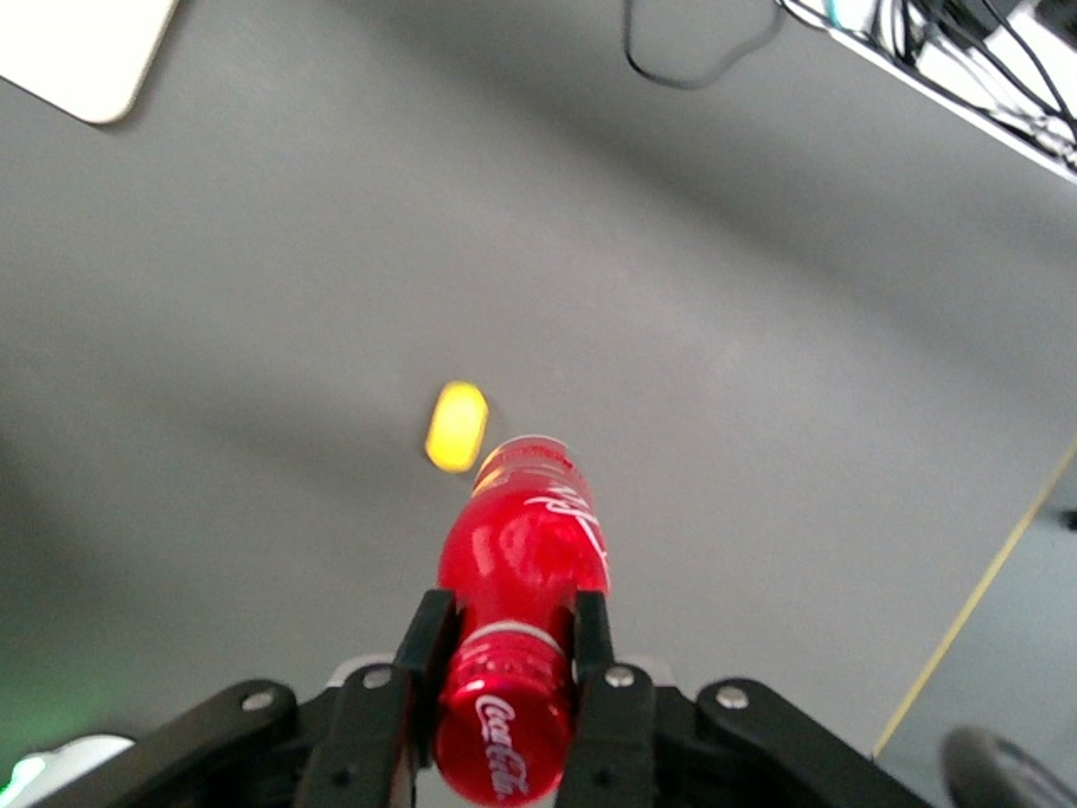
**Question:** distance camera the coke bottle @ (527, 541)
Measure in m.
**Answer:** about 0.154 m

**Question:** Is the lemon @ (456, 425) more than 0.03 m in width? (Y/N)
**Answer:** Y

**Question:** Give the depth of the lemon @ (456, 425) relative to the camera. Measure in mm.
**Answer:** about 569 mm

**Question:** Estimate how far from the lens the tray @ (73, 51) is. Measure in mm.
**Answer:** about 569 mm

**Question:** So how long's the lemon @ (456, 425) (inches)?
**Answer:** about 3.2 in

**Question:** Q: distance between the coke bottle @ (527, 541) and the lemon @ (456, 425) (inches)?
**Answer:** about 16.6 in

